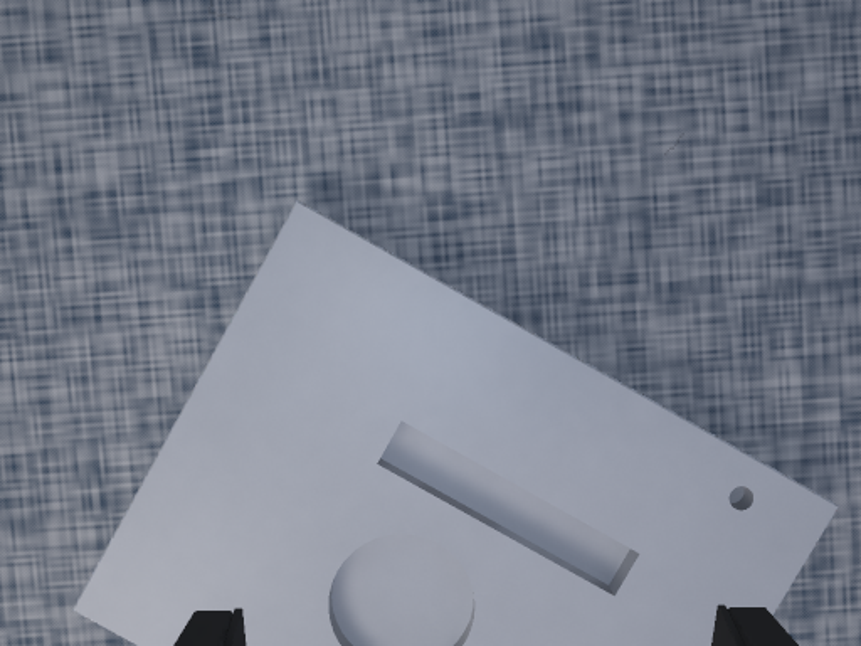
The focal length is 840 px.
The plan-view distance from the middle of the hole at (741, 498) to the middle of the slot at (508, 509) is 0.061 m.
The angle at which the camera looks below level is 86 degrees.
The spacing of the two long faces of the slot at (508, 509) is 0.013 m.
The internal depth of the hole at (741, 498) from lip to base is 0.007 m.
